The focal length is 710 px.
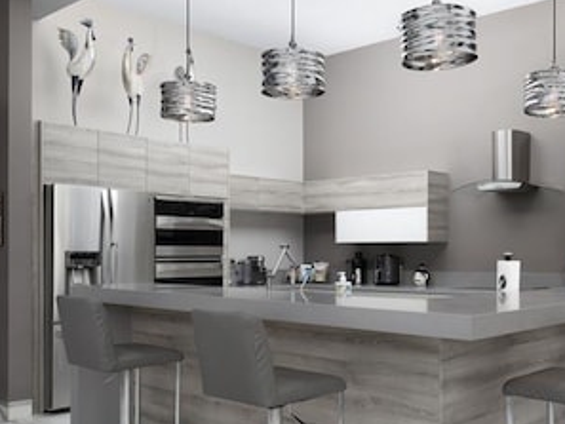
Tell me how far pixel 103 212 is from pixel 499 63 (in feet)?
12.1

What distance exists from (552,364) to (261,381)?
4.97 ft

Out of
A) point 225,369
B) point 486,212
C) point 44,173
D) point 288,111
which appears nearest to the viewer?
point 225,369

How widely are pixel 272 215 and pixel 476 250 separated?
2.33 meters

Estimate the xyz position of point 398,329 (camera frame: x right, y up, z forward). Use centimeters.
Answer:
(37, -38, 223)

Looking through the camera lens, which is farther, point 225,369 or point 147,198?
point 147,198

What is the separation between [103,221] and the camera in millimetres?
5399

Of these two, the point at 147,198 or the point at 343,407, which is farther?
the point at 147,198

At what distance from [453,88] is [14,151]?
390cm

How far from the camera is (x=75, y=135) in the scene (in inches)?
219

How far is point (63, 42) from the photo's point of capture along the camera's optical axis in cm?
585

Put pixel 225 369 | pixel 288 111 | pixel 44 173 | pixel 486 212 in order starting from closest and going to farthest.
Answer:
pixel 225 369
pixel 44 173
pixel 486 212
pixel 288 111

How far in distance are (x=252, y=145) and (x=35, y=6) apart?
266 cm

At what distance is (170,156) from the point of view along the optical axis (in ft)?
20.2

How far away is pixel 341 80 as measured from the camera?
7.80 metres

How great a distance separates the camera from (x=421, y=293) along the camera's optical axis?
3.23 m

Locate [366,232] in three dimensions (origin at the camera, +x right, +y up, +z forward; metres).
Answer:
(0.83, -0.21, 6.96)

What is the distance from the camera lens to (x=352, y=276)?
7309 millimetres

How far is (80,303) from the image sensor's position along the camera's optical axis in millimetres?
3022

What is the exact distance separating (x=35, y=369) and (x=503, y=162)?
13.1ft

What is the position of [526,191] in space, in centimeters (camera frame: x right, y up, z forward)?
(214, 18, 606)

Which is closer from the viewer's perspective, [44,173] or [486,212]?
[44,173]

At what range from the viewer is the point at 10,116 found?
5171 millimetres
